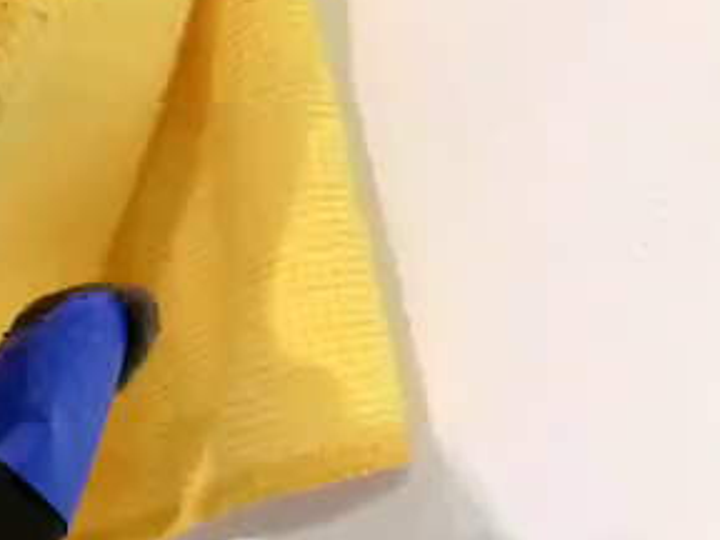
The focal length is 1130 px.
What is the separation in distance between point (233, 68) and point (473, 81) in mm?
46

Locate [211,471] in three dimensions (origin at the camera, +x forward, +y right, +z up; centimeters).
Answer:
(19.7, -2.6, -3.5)

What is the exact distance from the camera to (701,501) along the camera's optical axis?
182 mm

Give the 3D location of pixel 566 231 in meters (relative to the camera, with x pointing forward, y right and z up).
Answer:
(0.193, 0.033, 0.007)

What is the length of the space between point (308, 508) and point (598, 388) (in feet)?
0.197

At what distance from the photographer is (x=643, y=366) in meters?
0.186

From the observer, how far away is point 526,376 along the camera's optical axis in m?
0.196

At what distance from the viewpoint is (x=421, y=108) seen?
0.672 ft

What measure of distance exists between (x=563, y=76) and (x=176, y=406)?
3.37 inches

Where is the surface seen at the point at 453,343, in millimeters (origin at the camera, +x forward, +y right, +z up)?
(203, 16, -13)

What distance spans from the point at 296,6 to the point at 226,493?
84mm

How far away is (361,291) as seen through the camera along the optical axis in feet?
0.586

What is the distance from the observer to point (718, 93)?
0.591 ft

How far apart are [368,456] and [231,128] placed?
2.36 inches

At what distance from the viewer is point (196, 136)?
0.178 m

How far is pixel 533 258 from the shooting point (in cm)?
19.6

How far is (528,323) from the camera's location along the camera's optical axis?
0.196 m
